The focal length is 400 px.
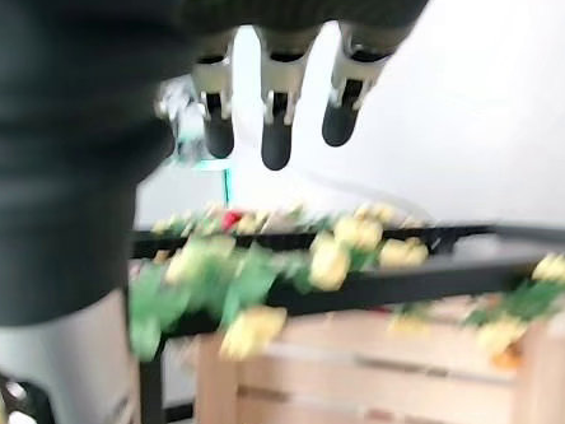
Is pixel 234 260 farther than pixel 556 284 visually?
No

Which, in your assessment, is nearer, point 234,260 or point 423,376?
point 234,260

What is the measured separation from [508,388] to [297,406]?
0.27 meters

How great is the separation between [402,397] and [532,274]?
25.2cm

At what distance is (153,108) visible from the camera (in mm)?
62

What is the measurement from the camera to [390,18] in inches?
3.73

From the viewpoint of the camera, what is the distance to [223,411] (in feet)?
1.77

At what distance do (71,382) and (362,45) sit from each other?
109 mm

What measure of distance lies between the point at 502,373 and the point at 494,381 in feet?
0.04

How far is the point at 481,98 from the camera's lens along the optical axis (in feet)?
3.17

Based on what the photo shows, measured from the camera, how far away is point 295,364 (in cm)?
58.6

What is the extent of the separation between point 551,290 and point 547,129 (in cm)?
53.3

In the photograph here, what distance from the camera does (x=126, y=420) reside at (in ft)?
0.28

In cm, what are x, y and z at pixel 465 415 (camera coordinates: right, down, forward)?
(23.9, 27.0, 55.2)

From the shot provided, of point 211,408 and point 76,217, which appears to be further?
point 211,408

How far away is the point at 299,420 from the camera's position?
0.57 metres

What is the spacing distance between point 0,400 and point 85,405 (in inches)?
0.74

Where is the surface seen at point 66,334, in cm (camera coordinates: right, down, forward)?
(-4.0, 2.3, 6.9)

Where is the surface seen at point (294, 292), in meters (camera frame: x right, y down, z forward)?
(0.009, 0.059, 0.295)

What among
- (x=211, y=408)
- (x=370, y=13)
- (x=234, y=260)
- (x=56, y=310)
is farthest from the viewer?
(x=211, y=408)

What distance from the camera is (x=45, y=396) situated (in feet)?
0.24

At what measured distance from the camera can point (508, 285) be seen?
0.42 metres

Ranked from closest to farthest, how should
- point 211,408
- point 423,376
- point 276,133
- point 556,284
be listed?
point 276,133 < point 556,284 < point 211,408 < point 423,376
